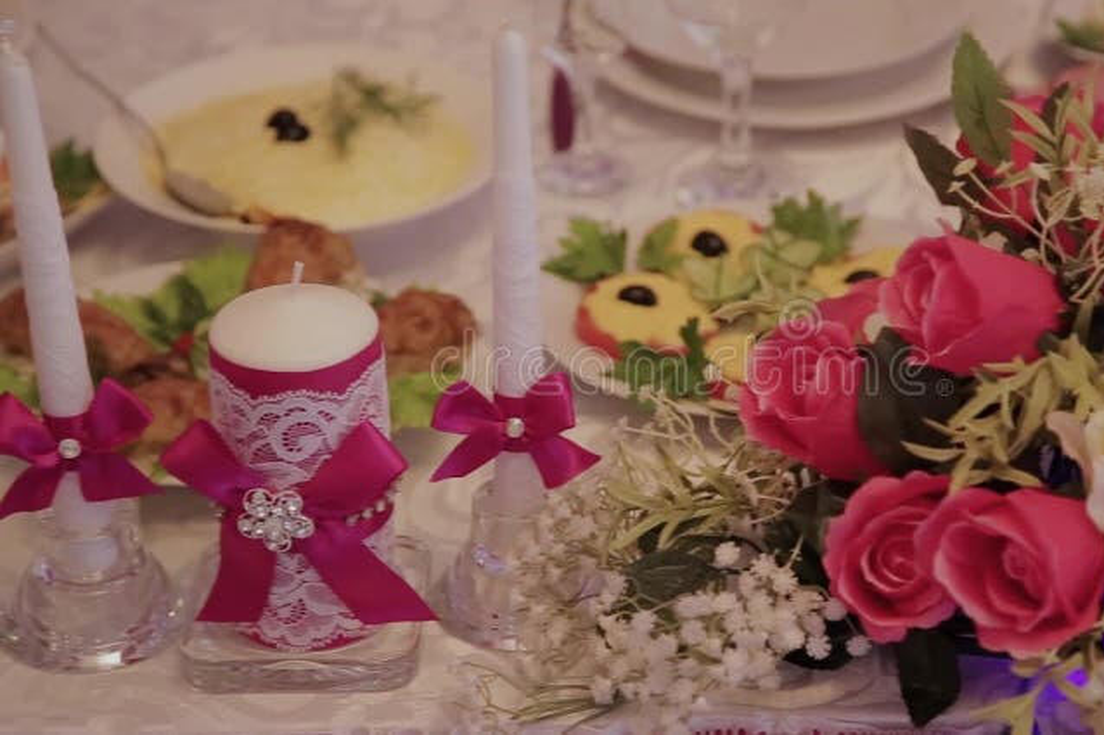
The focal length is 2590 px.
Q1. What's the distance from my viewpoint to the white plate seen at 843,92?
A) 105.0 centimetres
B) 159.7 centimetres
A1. B) 159.7 centimetres

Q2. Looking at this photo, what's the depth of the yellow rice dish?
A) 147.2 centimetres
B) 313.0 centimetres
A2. A) 147.2 centimetres

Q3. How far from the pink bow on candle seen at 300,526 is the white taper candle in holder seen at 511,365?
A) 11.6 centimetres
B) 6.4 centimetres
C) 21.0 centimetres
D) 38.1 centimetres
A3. A) 11.6 centimetres

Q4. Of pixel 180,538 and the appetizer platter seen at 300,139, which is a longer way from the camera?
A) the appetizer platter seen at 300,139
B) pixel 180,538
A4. A) the appetizer platter seen at 300,139

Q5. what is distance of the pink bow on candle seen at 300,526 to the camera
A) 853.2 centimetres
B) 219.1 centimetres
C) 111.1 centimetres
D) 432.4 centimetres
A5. C) 111.1 centimetres

